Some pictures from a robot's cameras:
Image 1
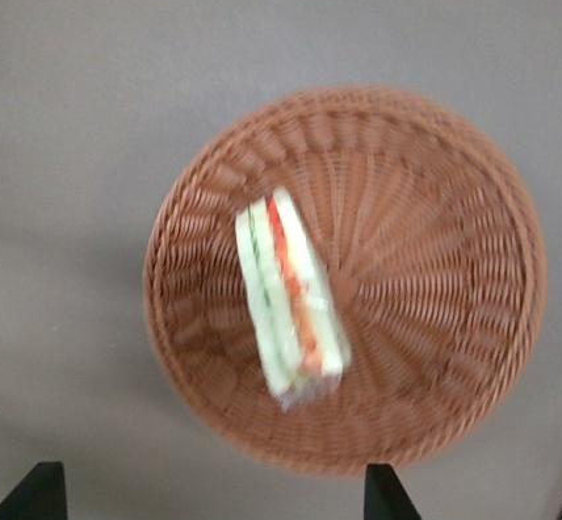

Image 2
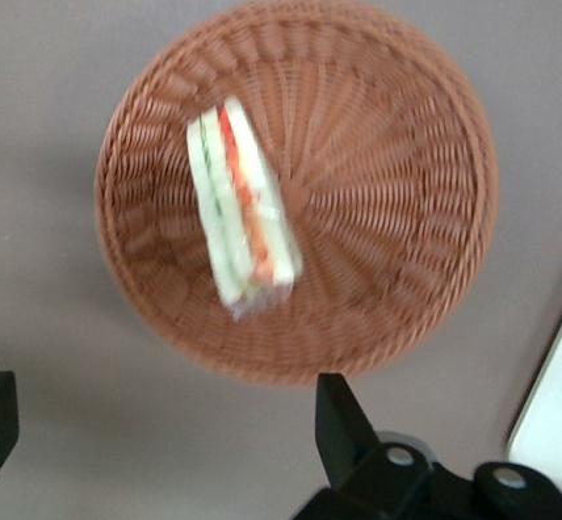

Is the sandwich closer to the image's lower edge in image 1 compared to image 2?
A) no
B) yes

B

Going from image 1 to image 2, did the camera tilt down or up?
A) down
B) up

A

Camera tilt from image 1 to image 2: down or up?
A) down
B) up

A

